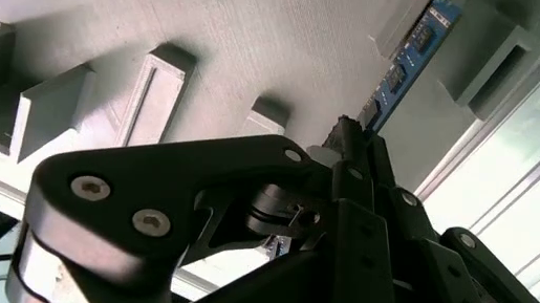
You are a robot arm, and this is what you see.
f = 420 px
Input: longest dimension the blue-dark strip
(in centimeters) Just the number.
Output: 5.4
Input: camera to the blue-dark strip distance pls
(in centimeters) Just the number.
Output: 13.9
